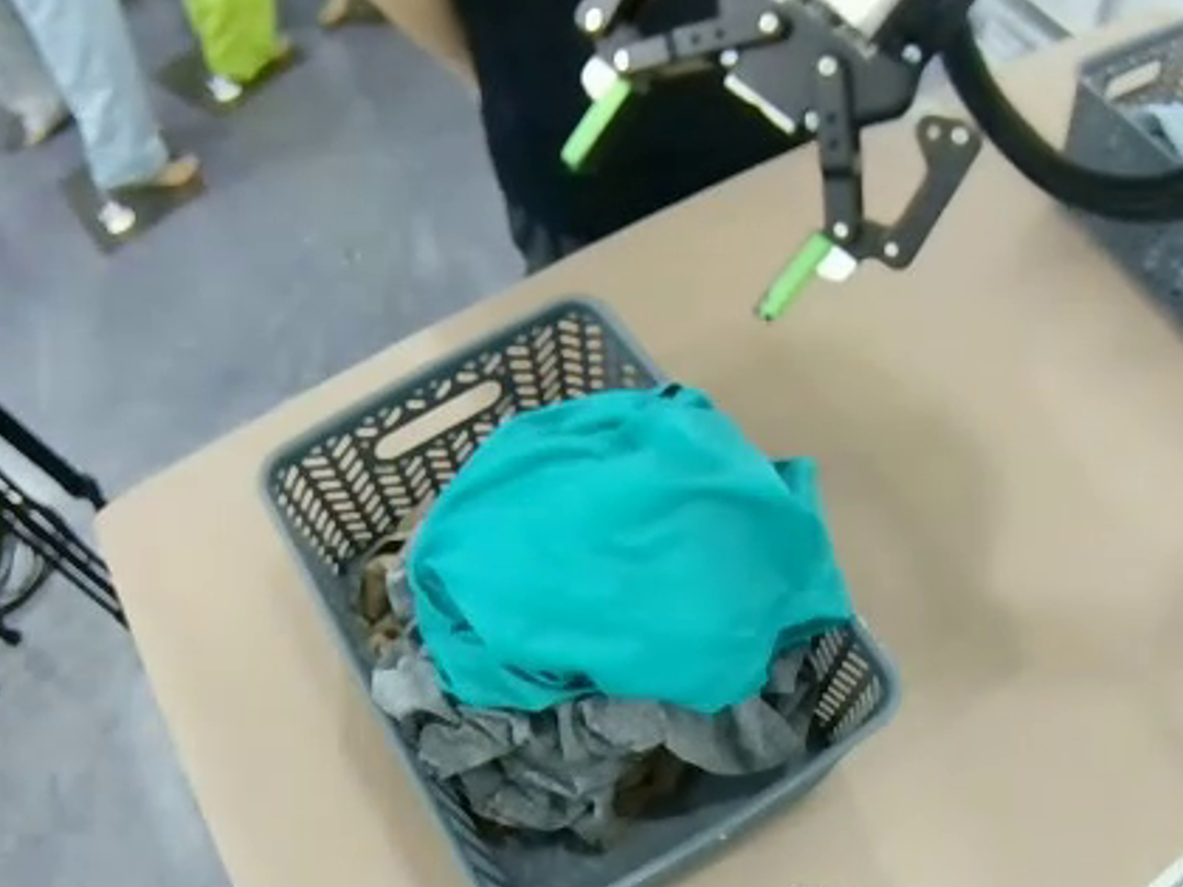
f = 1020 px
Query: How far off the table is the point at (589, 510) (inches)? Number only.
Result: 8.4
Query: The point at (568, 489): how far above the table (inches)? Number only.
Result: 8.5
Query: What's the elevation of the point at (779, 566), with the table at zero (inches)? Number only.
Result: 7.1
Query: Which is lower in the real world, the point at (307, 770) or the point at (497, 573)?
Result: point at (307, 770)
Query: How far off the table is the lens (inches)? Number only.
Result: 22.7
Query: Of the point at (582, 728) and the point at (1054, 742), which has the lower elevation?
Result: point at (1054, 742)
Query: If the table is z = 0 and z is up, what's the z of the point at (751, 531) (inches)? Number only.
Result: 7.8
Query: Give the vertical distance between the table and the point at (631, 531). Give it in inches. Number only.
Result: 8.2
